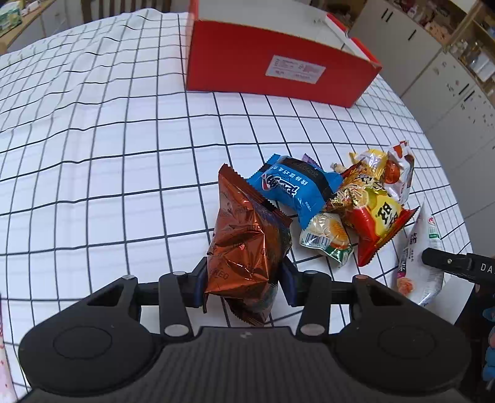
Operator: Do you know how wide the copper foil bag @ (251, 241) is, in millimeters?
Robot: 45 millimeters.
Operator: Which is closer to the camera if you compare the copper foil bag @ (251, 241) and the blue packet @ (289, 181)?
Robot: The copper foil bag.
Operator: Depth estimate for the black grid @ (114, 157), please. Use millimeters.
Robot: 209 millimeters.
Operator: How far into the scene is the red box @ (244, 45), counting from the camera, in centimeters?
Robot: 21.5 centimeters.
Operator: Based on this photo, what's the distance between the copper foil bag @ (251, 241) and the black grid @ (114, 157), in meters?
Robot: 0.176 meters.
